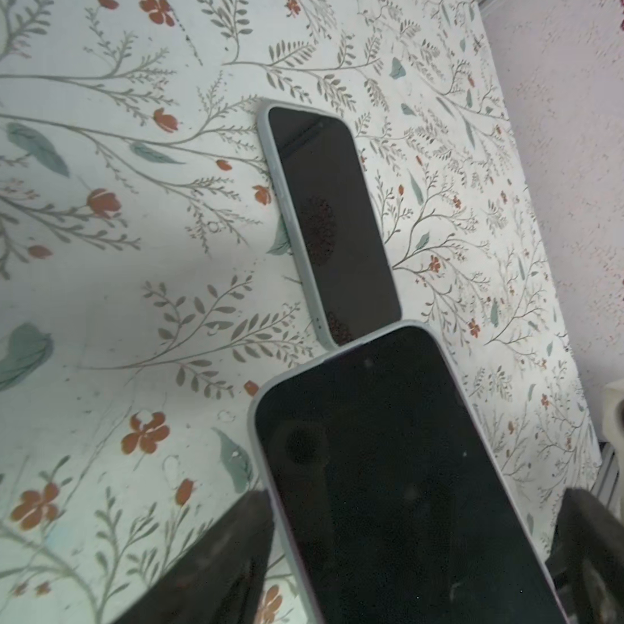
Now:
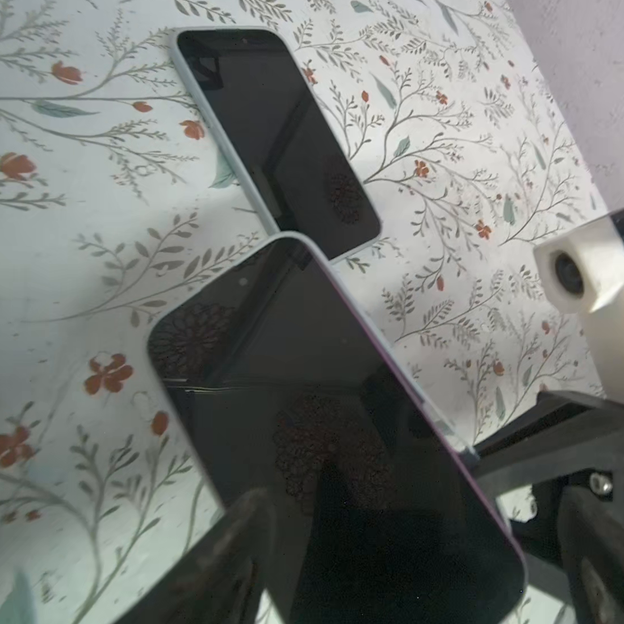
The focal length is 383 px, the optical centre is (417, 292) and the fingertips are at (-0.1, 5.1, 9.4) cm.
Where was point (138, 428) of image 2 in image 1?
[163, 496]
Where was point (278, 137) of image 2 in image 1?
[331, 214]
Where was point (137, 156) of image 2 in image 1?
[211, 211]
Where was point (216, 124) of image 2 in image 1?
[286, 193]
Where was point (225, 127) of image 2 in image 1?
[292, 197]
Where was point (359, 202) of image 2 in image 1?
[386, 287]
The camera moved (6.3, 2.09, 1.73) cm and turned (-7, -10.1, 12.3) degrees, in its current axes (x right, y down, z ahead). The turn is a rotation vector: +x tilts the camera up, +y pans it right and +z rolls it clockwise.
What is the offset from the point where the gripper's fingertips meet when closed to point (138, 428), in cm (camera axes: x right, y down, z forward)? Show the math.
Same point in image 1: (163, 496)
Lens distortion: small
Without the rotation = (163, 496) rotated by (7, 10.1, -12.3) degrees = (298, 461)
Shift in x = 298 - 138 = 160 px
Pixels from centre = 298 - 417 = -119 px
Depth = (focal length * move right - pixels from centre * move ahead) / shift = (383 * 6.3 - (-119) * 1.73) / 160 = (2412.9 - (-205.87)) / 160 = 2618.77 / 160 = 16.4 cm
Right of the camera ≈ -11.9 cm
Down from the camera ≈ 5.5 cm
From the fingertips = (right, down, depth) - fingertips = (-11.9, 5.5, 16.4) - (-0.1, 5.1, 9.4) = (-11.8, 0.4, 7.0) cm
Would the fingertips close on that exact spot? no
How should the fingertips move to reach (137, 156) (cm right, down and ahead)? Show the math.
Same point in image 1: (211, 211)
Lens distortion: small
Without the rotation = (211, 211) rotated by (7, 10.1, -12.3) degrees = (271, 206)
Shift in x = 271 - 137 = 134 px
Pixels from centre = 271 - 417 = -146 px
Depth = (focal length * move right - pixels from centre * move ahead) / shift = (383 * 6.3 - (-146) * 1.73) / 134 = (2412.9 - (-252.58)) / 134 = 2665.48 / 134 = 19.9 cm
Right of the camera ≈ -14.5 cm
Down from the camera ≈ -6.7 cm
From the fingertips = (right, down, depth) - fingertips = (-14.5, -6.7, 19.9) - (-0.1, 5.1, 9.4) = (-14.4, -11.8, 10.5) cm
Would the fingertips close on that exact spot? no
